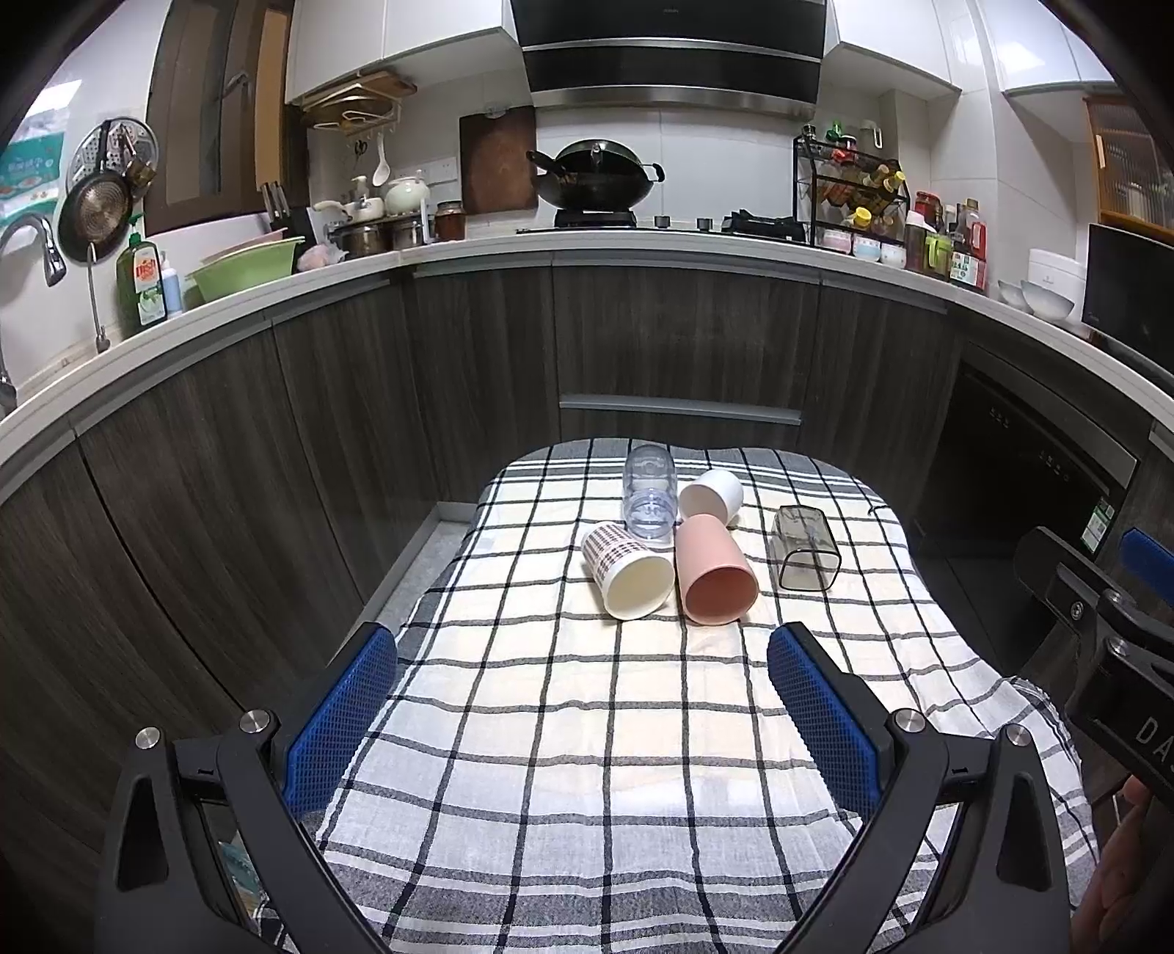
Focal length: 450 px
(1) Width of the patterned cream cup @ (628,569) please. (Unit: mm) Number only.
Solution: 67
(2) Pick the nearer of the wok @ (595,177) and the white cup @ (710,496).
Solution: white cup
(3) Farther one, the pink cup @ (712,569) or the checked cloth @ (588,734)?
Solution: pink cup
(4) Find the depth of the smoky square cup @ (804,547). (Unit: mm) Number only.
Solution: 432
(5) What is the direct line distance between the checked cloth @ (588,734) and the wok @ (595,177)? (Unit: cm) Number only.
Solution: 113.1
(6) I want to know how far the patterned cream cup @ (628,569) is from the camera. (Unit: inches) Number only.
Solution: 16.1
